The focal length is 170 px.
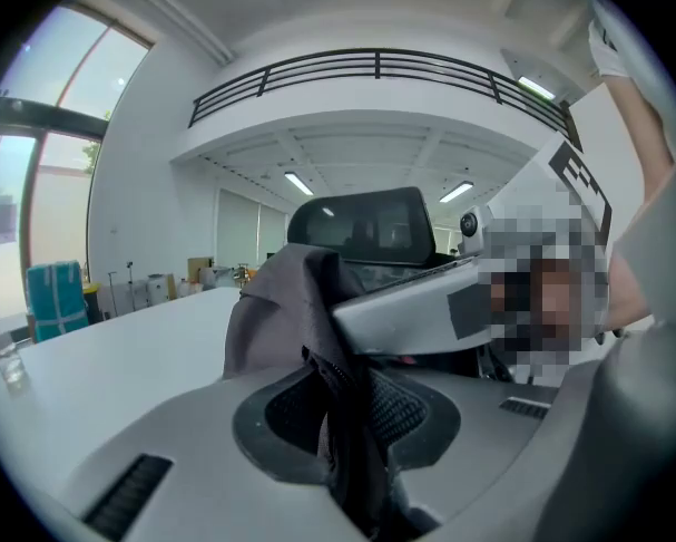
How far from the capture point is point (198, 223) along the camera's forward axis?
254.5 centimetres

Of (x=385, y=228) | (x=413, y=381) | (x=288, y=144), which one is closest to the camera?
(x=413, y=381)

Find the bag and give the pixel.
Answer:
(303, 326)

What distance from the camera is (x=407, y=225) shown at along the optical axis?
28.4 centimetres

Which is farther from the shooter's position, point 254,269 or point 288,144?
point 254,269

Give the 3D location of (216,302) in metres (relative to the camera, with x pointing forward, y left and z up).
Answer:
(0.648, 0.542, -0.139)

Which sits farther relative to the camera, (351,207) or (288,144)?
(288,144)

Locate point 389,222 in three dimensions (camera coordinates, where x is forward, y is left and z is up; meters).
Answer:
(0.303, -0.096, 0.092)

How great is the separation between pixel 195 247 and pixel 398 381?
366.0 centimetres

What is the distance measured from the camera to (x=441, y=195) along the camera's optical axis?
3.521 meters

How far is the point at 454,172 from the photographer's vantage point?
2.366m

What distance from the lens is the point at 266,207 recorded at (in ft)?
15.115

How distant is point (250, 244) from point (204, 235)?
1.444 m

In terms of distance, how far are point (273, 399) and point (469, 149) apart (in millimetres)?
3005

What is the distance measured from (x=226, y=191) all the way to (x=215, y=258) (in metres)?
1.474

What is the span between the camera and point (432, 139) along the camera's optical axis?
1514 mm

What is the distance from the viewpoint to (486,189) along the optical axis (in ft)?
8.450

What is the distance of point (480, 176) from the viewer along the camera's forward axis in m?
2.180
